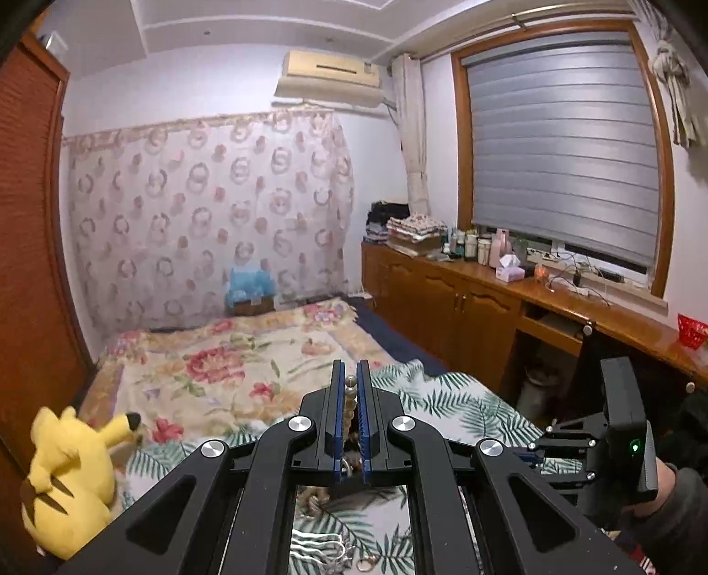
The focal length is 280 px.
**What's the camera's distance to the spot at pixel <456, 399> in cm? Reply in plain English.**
Somewhere near 49 centimetres.

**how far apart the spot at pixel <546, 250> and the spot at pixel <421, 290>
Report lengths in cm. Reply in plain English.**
My estimate is 90 centimetres.

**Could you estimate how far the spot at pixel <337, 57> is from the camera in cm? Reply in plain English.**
The spot at pixel <337, 57> sits about 172 centimetres away.

